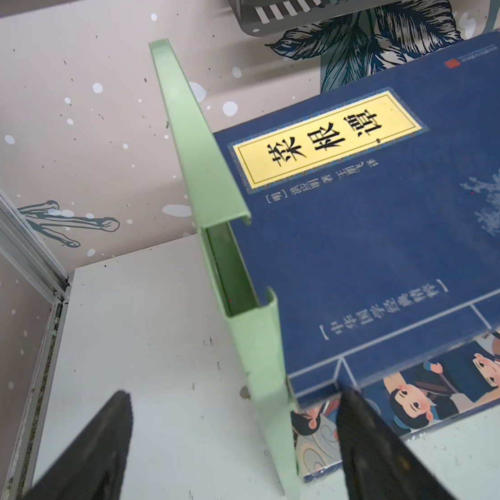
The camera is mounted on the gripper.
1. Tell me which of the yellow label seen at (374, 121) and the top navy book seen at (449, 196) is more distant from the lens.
yellow label
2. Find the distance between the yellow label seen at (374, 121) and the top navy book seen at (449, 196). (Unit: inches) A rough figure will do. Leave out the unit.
2
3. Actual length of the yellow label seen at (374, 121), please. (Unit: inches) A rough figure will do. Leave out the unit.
4
